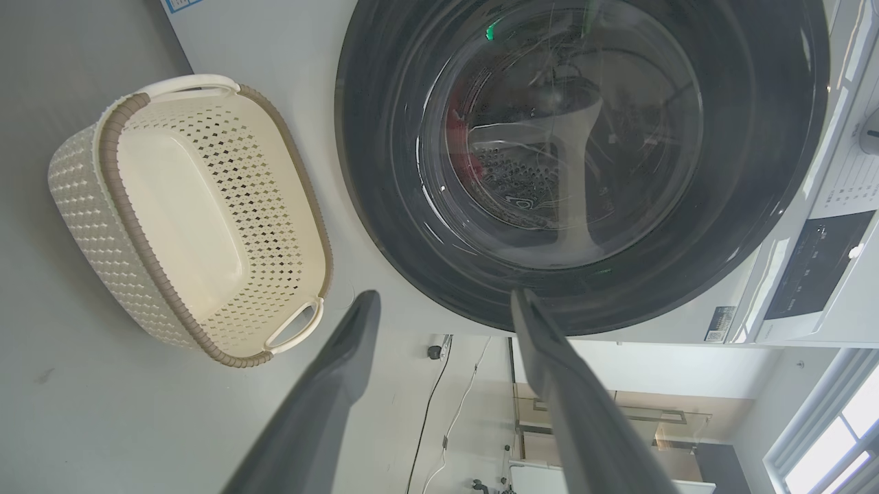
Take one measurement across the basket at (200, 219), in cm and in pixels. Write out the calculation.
Real size ~ 27.1 cm
Opposite edges: (133, 94), (272, 354)
Apparent size = sqrt((272 - 133)**2 + (354 - 94)**2) = 295 px
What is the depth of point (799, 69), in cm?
25.7
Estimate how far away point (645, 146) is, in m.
0.346
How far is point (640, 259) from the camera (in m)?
0.388
